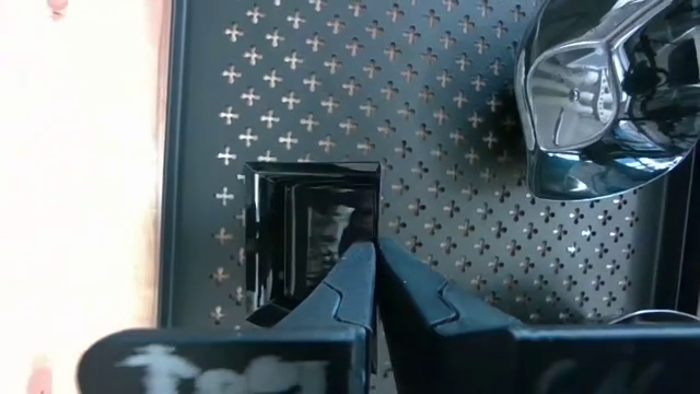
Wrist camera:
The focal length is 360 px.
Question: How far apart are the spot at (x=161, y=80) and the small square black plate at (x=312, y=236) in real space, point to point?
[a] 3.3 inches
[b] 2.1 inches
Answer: [a] 3.3 inches

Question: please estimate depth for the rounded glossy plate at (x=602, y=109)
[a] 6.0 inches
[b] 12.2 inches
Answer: [a] 6.0 inches

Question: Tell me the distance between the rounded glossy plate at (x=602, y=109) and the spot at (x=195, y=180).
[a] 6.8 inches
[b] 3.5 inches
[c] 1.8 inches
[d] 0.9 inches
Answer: [a] 6.8 inches

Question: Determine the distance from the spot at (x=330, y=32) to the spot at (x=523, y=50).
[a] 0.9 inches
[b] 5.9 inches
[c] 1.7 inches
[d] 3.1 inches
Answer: [d] 3.1 inches

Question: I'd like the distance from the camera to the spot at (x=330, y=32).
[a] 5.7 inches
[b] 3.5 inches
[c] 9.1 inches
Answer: [a] 5.7 inches

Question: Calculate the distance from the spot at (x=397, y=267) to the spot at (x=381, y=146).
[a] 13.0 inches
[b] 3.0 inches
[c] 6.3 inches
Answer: [b] 3.0 inches

